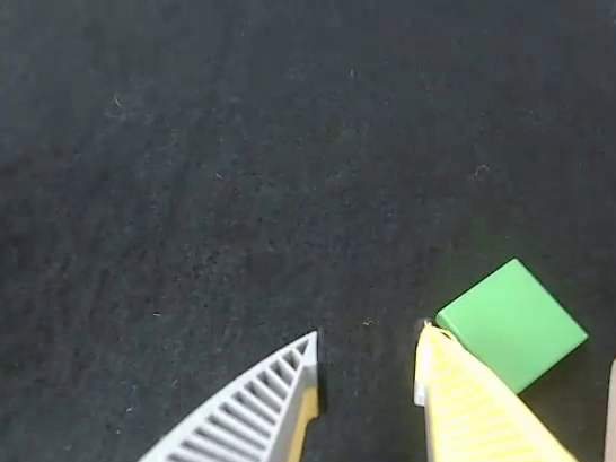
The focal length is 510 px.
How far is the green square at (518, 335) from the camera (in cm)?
15.6
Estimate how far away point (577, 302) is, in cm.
17.4
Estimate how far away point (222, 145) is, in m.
0.204
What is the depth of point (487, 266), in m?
0.180
